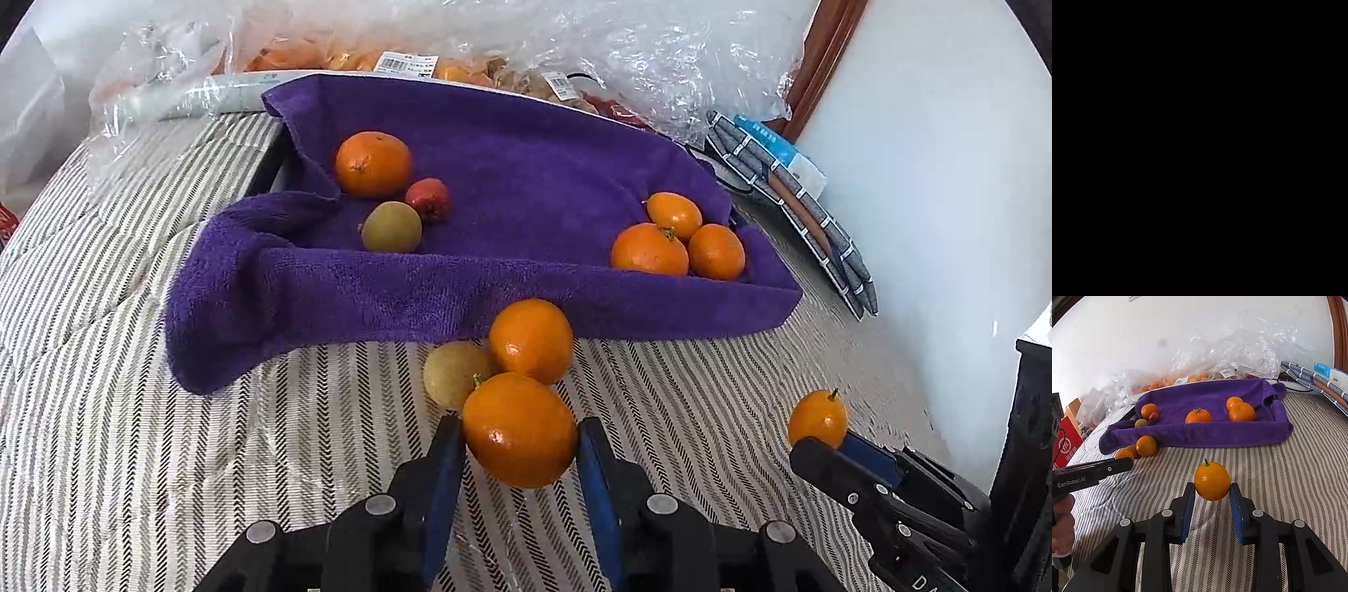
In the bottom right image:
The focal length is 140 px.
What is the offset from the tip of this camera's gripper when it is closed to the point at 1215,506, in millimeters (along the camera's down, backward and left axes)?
(21, -5, -3)

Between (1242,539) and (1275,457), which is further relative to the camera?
(1275,457)

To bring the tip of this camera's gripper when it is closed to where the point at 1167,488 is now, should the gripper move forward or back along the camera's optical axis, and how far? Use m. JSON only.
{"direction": "forward", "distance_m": 0.038}

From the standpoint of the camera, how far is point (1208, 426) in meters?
0.184

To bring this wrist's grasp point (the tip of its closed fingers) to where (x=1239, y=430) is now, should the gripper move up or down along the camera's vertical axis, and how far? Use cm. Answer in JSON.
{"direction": "up", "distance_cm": 6.0}

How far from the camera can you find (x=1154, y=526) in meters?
0.065

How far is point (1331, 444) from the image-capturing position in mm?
147

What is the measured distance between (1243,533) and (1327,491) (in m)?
0.128

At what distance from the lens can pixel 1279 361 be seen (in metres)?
0.275

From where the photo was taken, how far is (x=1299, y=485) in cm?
12.3

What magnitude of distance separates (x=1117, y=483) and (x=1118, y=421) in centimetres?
27.8

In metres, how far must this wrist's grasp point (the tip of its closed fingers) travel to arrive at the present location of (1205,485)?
0.026

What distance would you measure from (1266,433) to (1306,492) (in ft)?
0.290

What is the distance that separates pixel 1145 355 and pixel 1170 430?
0.493 m

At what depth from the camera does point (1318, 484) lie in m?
0.115

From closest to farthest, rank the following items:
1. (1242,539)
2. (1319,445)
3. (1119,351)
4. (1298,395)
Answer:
(1242,539)
(1319,445)
(1298,395)
(1119,351)

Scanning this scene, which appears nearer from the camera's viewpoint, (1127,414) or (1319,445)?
(1319,445)

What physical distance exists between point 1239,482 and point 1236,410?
108mm

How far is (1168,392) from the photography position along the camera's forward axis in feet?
1.231

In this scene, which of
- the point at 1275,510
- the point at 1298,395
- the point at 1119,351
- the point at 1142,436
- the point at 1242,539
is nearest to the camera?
the point at 1242,539

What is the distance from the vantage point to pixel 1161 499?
0.502 ft

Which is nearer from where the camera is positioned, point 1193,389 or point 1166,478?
point 1166,478

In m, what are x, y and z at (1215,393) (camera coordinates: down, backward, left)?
(-0.128, -0.335, -0.037)

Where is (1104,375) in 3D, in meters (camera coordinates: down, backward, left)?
(-0.376, -0.565, 0.526)

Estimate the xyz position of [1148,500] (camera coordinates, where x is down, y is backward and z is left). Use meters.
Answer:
(0.067, -0.154, 0.064)

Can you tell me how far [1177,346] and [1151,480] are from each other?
1.633 feet

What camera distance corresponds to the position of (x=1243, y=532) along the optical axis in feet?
0.206
